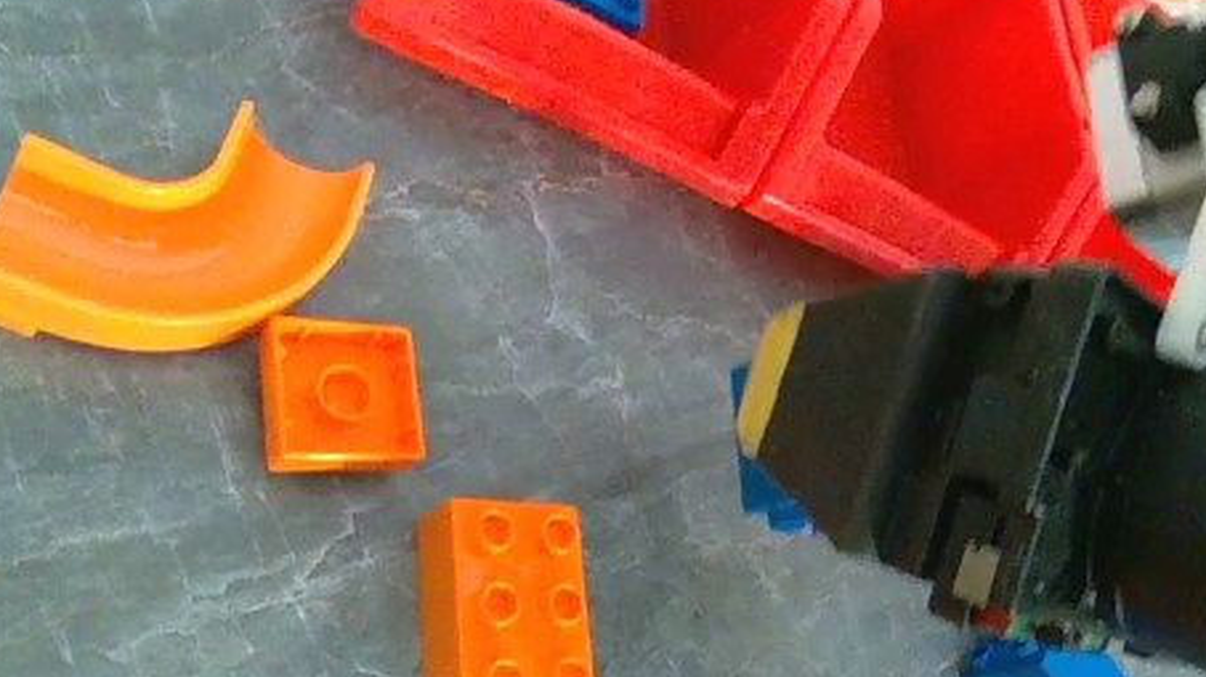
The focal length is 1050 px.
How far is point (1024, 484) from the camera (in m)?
0.171
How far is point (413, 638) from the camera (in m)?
0.227
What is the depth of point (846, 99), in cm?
42.0
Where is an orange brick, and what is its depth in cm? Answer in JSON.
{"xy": [506, 611], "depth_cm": 22.1}
